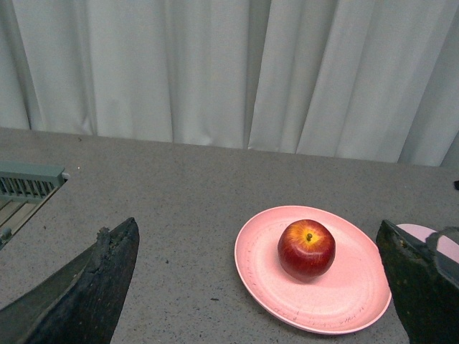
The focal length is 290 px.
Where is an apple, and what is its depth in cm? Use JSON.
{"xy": [308, 248], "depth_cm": 37.9}
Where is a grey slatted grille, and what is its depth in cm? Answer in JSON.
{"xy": [29, 183], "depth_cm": 61.0}
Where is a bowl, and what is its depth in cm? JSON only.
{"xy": [419, 231], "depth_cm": 46.5}
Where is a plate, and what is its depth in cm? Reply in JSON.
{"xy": [251, 266], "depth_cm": 42.4}
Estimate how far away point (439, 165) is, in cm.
74.8
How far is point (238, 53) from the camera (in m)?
0.613
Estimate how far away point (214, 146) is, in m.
0.749
